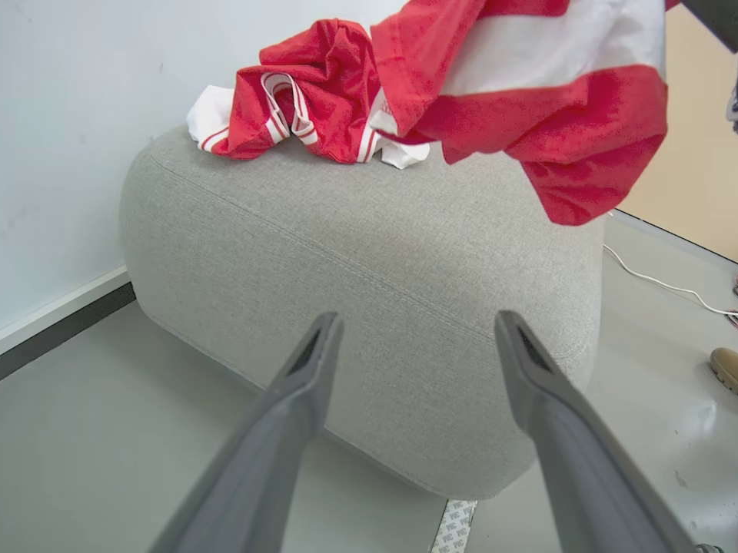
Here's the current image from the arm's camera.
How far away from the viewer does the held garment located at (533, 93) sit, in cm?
17.9 centimeters

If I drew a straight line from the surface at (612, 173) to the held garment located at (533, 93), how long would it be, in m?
0.064 meters

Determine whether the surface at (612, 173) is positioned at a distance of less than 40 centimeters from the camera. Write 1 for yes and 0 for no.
1

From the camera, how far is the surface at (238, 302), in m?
0.402 meters

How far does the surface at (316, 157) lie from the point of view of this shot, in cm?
42.5 centimeters

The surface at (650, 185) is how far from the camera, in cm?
131.2 centimeters

